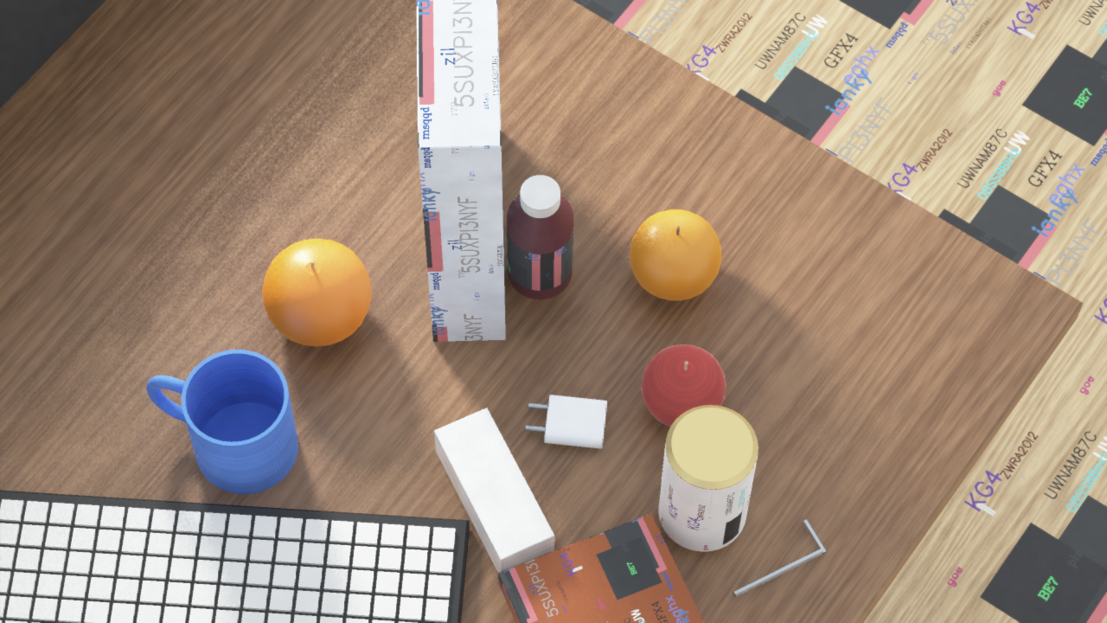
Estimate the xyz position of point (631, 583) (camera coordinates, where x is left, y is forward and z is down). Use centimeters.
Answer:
(-5.7, 183.3, 19.9)

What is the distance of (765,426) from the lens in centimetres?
191.9

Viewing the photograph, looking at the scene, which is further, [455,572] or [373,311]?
[373,311]

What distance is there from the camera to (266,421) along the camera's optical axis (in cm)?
191.4

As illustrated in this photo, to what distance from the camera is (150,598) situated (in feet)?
6.009

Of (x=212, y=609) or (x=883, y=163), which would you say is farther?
(x=883, y=163)

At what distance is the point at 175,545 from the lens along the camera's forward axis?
6.074ft

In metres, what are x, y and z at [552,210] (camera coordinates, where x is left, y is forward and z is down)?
(0.001, 1.876, -0.075)

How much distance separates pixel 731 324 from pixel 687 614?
0.840 feet

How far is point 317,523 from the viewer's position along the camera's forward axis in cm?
186.0

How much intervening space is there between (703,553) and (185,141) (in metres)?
0.546

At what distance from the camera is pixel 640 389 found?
1.933 meters

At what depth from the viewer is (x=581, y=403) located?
1912mm

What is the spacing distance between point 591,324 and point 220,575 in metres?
0.351

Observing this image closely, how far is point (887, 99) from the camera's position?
10.167ft

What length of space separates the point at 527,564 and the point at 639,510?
103 millimetres

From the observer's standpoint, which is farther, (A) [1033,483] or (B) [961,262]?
(A) [1033,483]
